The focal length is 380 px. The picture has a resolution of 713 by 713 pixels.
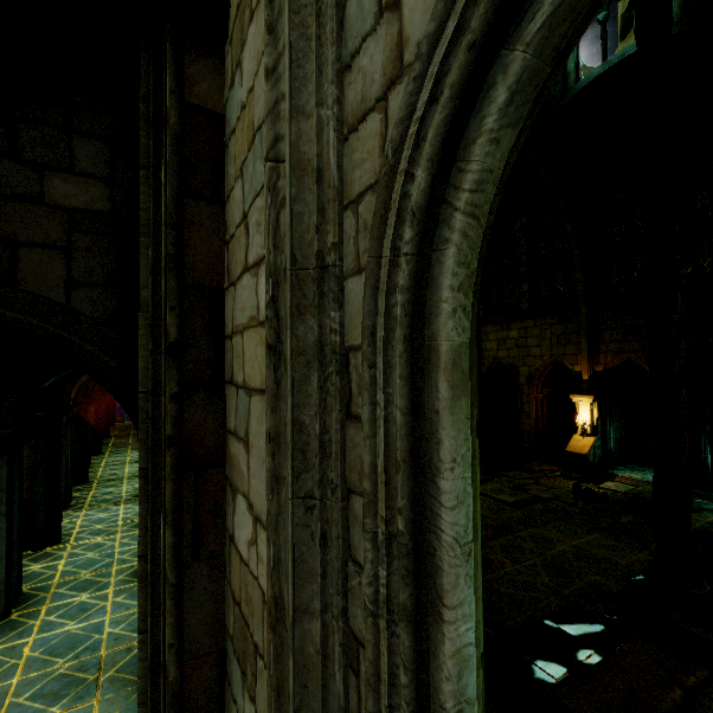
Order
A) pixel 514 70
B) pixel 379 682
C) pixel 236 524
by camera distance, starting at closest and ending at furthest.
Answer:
1. pixel 514 70
2. pixel 379 682
3. pixel 236 524

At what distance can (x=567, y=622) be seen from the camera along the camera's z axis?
6.76 meters

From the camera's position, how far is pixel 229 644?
2.69 metres

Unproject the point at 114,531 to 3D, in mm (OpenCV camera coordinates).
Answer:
(-6495, 4686, 10001)

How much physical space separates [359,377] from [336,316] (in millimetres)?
330

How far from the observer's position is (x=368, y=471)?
1609mm

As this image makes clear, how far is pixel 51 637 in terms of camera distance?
5962 mm

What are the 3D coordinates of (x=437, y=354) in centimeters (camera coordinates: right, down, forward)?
(32, -1, 152)

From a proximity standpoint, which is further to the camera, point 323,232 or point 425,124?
point 323,232

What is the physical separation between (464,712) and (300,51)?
3.09m

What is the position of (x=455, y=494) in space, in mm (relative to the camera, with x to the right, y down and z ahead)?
(385, 539, 1484)

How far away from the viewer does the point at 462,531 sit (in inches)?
58.8

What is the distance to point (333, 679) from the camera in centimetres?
183

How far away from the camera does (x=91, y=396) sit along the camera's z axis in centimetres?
1682

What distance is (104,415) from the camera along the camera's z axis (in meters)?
24.6

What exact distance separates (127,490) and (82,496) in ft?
4.40

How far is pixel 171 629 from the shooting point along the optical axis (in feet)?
8.43

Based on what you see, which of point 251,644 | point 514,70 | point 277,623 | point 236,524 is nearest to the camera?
point 514,70

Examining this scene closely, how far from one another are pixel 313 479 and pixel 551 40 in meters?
1.92

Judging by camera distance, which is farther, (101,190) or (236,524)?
(101,190)

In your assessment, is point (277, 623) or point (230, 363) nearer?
point (277, 623)

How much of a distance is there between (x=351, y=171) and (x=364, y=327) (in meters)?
0.81

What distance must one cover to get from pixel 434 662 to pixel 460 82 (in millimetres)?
2151
